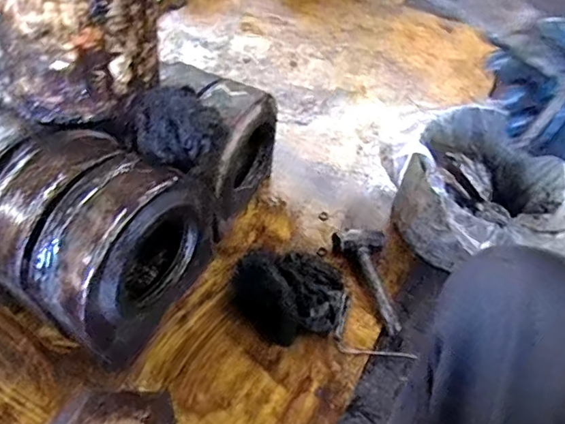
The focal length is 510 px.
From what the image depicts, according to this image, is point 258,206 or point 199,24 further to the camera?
point 199,24

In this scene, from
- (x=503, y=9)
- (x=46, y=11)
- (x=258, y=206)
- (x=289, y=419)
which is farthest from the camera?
(x=258, y=206)

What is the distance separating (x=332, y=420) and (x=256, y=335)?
189mm

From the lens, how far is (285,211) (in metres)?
1.087

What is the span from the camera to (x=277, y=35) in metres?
1.530

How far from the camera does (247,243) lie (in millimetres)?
1026

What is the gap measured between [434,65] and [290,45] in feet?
1.370

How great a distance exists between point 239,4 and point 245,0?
1.29 inches

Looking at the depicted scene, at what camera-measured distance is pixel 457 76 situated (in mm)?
1442

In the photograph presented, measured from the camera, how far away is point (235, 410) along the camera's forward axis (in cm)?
81.6

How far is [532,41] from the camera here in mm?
428

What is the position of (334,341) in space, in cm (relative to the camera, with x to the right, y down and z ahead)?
(9.1, 22.7, 89.7)

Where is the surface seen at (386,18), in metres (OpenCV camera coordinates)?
(0.323, -0.603, 1.595)

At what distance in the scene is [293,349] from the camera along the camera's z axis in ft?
2.895

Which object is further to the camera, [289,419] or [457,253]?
[457,253]

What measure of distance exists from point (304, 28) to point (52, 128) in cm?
95.3

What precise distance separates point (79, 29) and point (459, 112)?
69.1 centimetres

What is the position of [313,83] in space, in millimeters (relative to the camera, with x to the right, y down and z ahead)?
(83, -346, 1377)

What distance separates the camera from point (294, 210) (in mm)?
1093

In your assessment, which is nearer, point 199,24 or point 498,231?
point 498,231

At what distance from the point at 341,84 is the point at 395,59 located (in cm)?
20.2

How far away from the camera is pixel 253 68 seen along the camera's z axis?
1408mm

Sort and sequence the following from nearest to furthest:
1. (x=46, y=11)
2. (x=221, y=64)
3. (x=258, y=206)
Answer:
(x=46, y=11) < (x=258, y=206) < (x=221, y=64)
